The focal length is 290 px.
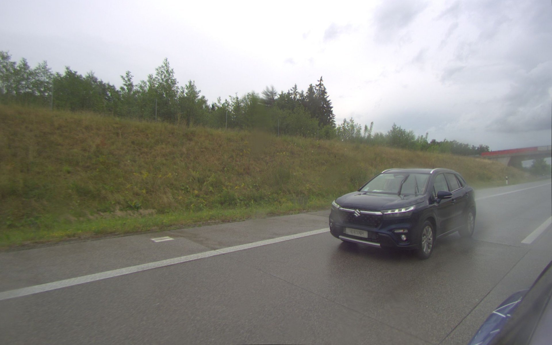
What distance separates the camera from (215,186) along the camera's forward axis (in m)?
13.8

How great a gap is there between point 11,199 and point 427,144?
5342cm

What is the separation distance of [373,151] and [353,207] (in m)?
26.4

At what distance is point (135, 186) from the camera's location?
11298 millimetres

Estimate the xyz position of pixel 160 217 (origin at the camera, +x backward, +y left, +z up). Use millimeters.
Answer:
(-9268, 3635, -1507)

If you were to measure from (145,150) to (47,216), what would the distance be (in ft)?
19.0

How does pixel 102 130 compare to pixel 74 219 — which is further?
pixel 102 130

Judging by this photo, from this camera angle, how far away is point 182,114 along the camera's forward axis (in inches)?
793

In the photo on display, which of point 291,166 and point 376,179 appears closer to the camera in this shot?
point 376,179

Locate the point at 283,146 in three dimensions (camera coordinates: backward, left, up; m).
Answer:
(-21.31, -0.81, 1.65)

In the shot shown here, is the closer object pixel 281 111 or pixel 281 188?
pixel 281 188

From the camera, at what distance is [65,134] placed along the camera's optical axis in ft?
41.4

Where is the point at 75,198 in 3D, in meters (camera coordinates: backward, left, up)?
(-9.70, 6.70, -0.95)

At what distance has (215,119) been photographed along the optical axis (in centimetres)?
2366

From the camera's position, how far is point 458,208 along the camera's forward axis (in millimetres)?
5668

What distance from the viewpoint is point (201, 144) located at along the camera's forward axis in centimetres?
1663

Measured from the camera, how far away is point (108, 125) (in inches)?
567

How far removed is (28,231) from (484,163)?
65.8 m

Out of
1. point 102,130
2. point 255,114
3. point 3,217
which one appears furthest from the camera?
point 255,114

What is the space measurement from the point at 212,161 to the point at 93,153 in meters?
5.53

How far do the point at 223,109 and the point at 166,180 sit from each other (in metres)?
13.8

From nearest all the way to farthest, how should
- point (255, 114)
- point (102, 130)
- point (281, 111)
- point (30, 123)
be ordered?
point (30, 123)
point (102, 130)
point (255, 114)
point (281, 111)

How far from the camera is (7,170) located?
9.73 meters
